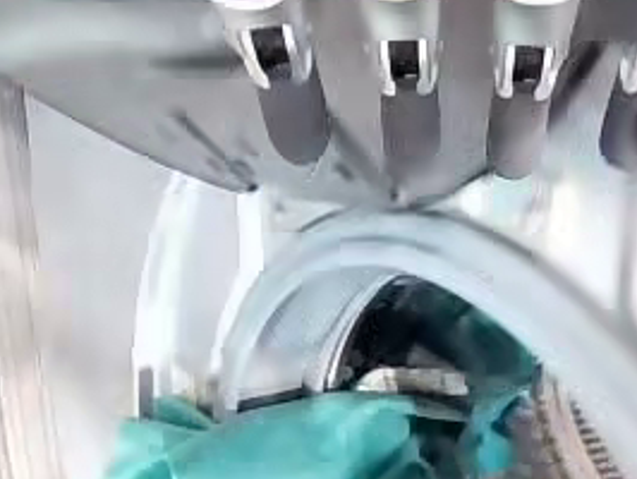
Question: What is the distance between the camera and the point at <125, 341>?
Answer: Roughly 50.4 cm.

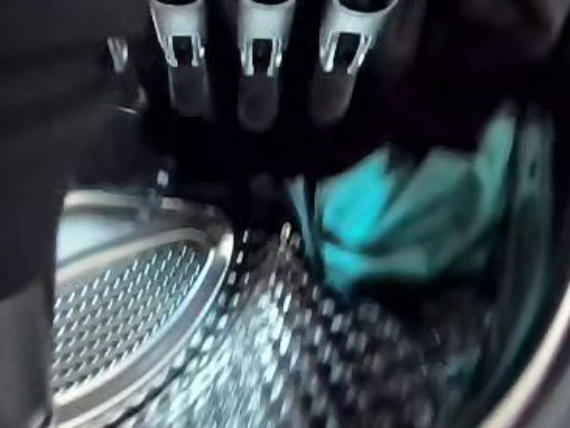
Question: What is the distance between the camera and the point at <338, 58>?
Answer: Roughly 13.4 cm.

